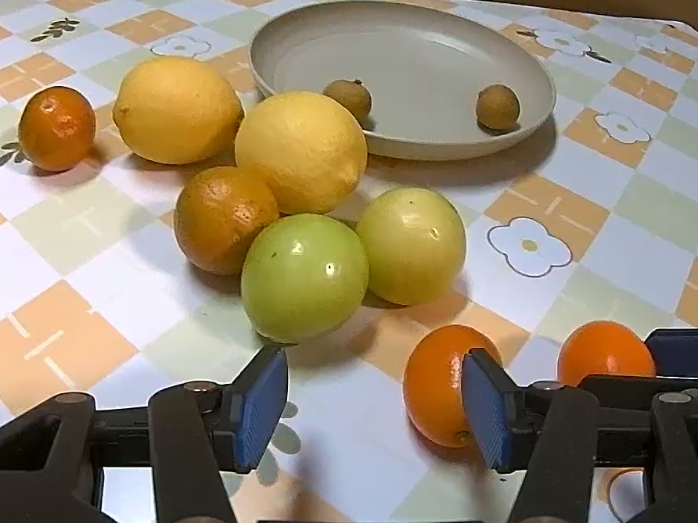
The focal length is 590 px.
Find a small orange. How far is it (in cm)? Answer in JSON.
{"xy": [433, 368], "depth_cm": 18.4}
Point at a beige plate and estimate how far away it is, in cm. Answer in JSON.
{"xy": [421, 61], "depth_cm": 40.5}
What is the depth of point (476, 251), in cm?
27.4
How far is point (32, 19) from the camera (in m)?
0.421
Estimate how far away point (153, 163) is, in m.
0.293
